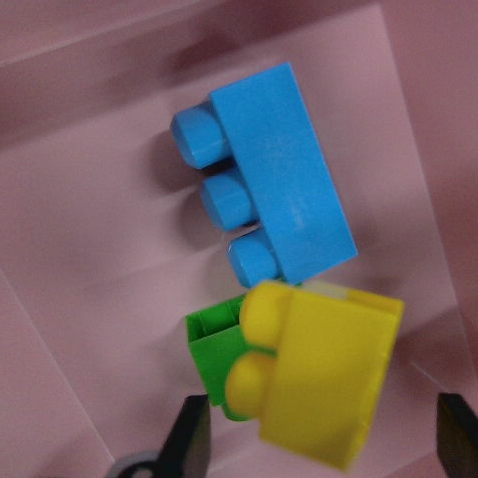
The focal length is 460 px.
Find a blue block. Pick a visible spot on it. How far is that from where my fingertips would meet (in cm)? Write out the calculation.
Where the fingertips would meet: at (327, 406), depth ≈ 16.0 cm
Blue block: at (254, 121), depth ≈ 20.0 cm
Forward = object depth − fingertip depth = 20.0 − 16.0 = 4.0 cm
Right of the fingertips ≈ -2.8 cm
Down from the fingertips ≈ -10.9 cm
Distance = √(forward² + right² + down²) = √(4.0² + (-2.8)² + (-10.9)²) = 11.9 cm
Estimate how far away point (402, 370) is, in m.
0.293
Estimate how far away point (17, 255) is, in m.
0.222
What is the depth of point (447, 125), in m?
0.228
